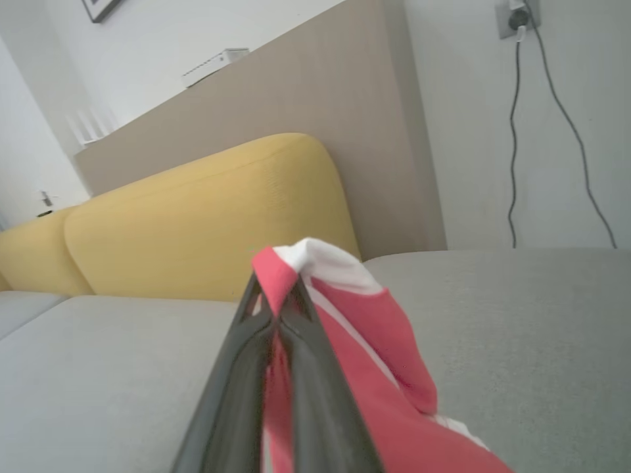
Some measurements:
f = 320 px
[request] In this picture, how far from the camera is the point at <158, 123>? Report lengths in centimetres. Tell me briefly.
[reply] About 111.7 cm from the camera.
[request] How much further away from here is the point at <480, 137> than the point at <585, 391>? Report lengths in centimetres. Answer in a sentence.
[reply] The point at <480, 137> is farther by 62.5 cm.
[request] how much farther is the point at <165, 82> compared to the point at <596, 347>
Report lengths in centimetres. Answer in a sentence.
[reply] It's 96.1 cm farther away.
